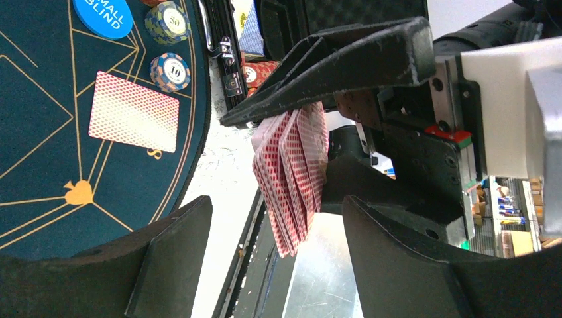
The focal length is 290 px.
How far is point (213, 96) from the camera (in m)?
0.38
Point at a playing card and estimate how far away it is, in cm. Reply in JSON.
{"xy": [133, 119], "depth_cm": 28.5}
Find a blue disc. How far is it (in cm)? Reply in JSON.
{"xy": [104, 14], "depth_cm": 26.4}
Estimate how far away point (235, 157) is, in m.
0.41
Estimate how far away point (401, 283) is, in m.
0.08
